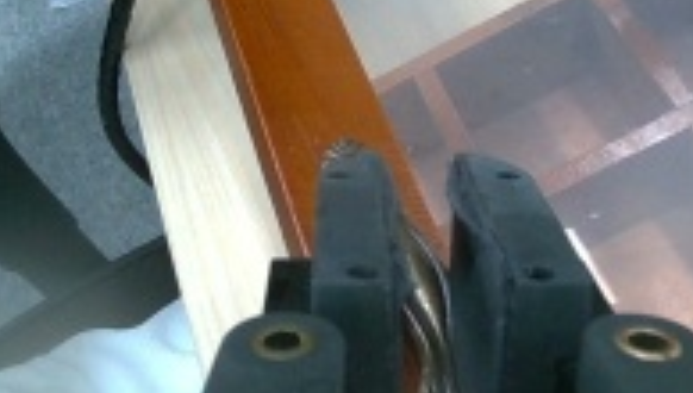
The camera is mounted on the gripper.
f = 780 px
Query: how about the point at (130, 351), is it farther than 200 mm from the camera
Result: Yes
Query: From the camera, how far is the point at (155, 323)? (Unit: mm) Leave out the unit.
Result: 411
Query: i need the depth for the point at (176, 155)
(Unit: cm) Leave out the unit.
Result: 35.9
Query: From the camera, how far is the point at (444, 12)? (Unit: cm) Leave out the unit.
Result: 21.3
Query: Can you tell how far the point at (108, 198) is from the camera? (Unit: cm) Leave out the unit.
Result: 140.2
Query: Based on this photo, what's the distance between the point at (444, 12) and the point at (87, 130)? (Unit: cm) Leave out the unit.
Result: 139.7
